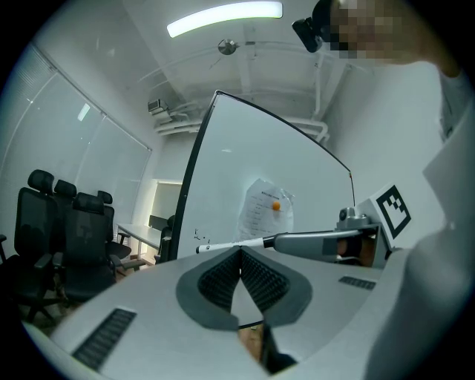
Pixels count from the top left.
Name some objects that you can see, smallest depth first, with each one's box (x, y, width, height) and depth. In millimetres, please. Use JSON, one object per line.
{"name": "white paper sheet", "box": [235, 179, 59, 62], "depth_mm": 333}
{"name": "whiteboard", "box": [171, 91, 183, 167], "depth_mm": 359}
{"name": "white table", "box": [118, 223, 44, 37], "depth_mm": 1379}

